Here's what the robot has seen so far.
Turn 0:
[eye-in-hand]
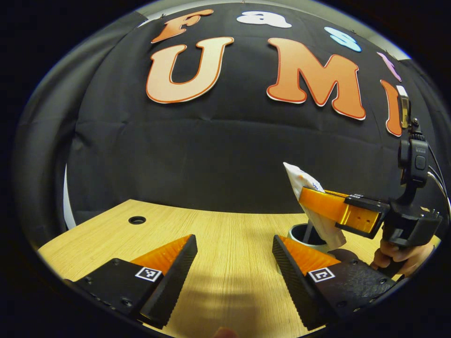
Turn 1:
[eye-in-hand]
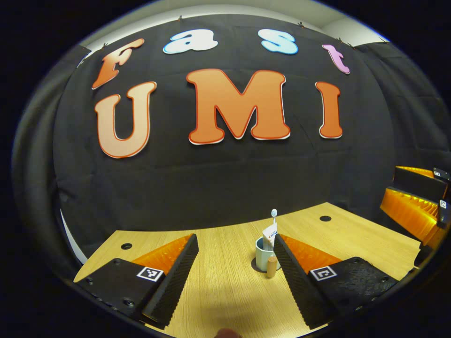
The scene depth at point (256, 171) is 55.3 cm.
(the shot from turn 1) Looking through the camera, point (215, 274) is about 33.6 cm away.
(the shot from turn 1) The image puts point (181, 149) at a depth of 49.5 cm.
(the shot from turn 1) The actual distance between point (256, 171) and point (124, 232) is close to 68.6 cm.
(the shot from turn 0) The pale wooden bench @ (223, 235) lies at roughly 15.6 cm from the camera.
